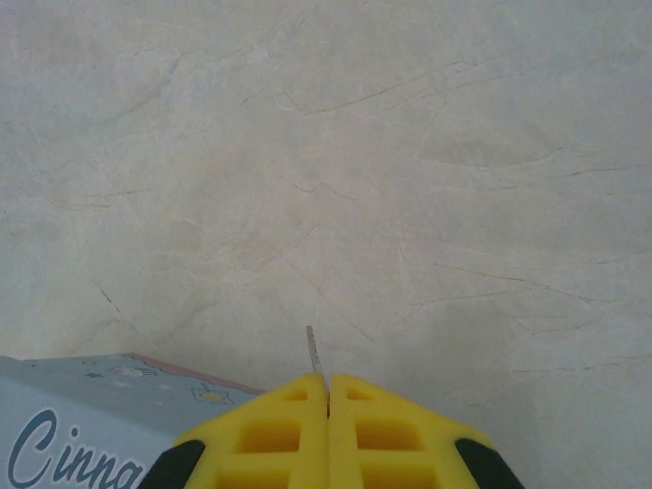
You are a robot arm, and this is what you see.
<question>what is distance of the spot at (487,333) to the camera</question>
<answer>Approximately 150 mm</answer>
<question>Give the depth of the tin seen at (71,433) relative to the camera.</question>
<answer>Approximately 103 mm</answer>
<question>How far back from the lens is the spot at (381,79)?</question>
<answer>Approximately 186 mm</answer>
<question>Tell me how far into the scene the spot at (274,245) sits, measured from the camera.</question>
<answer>Approximately 187 mm</answer>
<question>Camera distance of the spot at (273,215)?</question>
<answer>Approximately 190 mm</answer>
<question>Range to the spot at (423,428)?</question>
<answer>Approximately 67 mm</answer>
